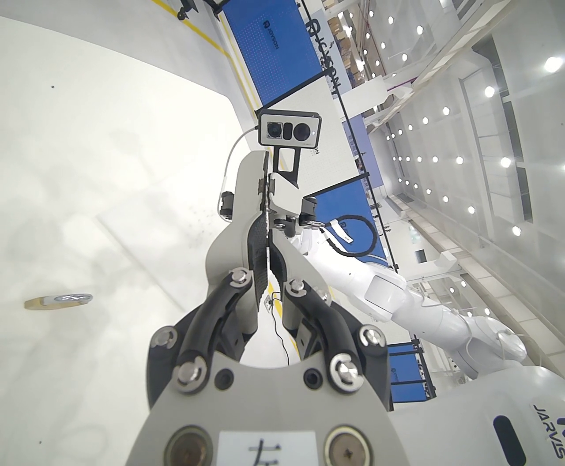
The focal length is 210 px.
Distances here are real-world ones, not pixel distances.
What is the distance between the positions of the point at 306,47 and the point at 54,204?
325.5 cm

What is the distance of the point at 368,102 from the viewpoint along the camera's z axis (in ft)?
17.04

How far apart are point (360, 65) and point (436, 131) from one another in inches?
121.13

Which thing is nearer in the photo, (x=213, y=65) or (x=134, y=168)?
(x=134, y=168)

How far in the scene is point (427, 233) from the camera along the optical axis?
17.821 feet

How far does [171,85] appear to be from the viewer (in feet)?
1.52

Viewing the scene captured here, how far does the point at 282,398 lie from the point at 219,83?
109.49 inches

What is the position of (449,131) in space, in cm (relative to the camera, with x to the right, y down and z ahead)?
(422.9, -246.0, 486.2)

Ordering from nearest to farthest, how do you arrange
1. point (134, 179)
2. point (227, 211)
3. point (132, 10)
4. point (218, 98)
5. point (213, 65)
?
point (227, 211)
point (134, 179)
point (218, 98)
point (132, 10)
point (213, 65)

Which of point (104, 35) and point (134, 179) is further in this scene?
point (104, 35)

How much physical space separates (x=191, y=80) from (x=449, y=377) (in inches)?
260.76

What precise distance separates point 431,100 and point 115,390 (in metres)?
7.26

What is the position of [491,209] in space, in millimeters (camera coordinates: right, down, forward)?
(4798, -514, 4364)

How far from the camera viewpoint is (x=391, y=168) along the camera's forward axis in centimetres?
669.4

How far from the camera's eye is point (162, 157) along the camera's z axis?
39.2 cm

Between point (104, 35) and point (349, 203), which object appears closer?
point (104, 35)

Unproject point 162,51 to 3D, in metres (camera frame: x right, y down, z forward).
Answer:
(-0.856, -1.379, 1.506)

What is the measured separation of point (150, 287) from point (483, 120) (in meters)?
6.21

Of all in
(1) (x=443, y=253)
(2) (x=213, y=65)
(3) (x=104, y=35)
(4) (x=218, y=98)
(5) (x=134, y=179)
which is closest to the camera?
(5) (x=134, y=179)

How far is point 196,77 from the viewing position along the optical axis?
183.7 centimetres

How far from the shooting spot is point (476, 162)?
4406mm

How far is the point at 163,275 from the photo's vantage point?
0.33m

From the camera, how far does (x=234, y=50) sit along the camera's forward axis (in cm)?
273.0
